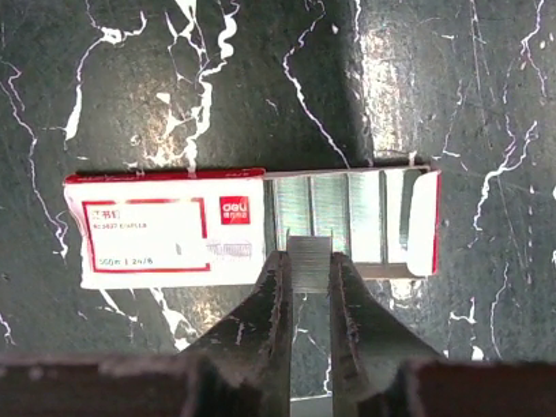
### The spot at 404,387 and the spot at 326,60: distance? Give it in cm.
15.1

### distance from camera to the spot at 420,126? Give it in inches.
7.1

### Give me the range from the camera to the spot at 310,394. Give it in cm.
21.6

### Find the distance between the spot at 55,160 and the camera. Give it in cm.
19.4

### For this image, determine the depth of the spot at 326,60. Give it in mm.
177

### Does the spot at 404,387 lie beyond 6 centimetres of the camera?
No.

